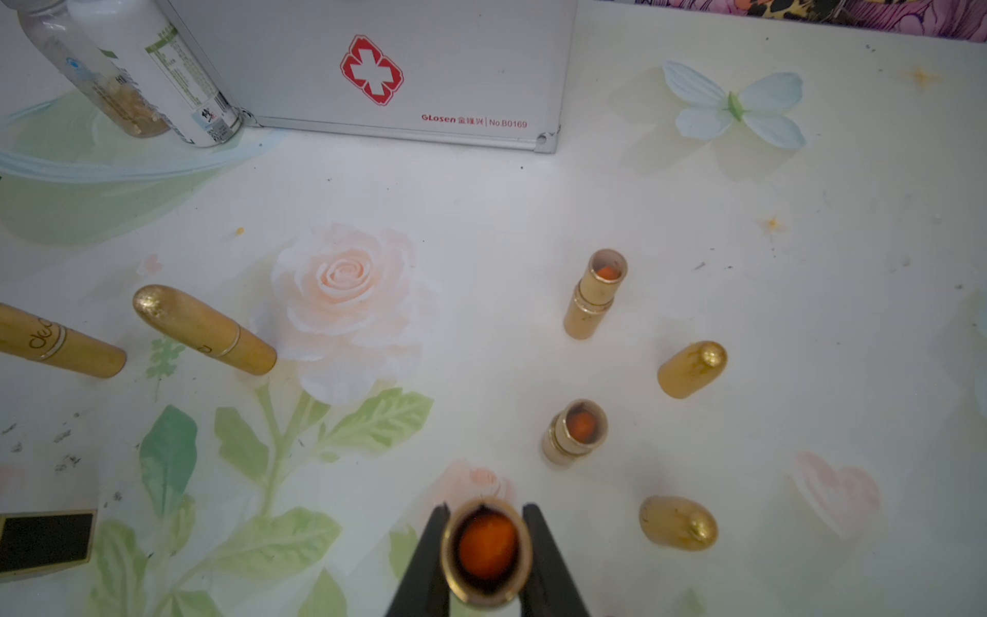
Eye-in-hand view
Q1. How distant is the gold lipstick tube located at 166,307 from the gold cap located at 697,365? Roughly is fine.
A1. about 9 in

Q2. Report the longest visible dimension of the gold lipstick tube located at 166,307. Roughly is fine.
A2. about 3 in

